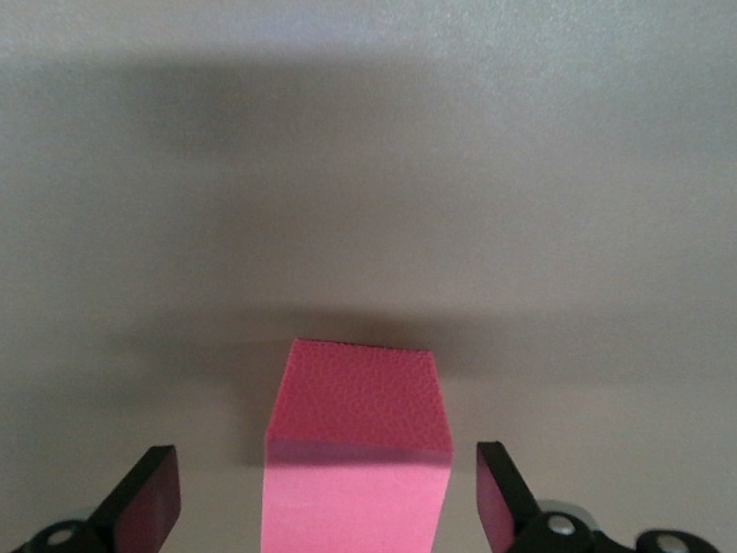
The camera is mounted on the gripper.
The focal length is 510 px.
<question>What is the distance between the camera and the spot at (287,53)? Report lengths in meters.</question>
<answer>0.17 m</answer>
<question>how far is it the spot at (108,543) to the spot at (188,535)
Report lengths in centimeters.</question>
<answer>18 cm</answer>
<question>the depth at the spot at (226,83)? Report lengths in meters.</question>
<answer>0.17 m</answer>
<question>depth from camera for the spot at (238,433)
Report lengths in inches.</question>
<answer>9 in</answer>
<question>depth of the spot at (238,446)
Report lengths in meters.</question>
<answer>0.24 m</answer>
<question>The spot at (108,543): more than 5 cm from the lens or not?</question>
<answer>yes</answer>
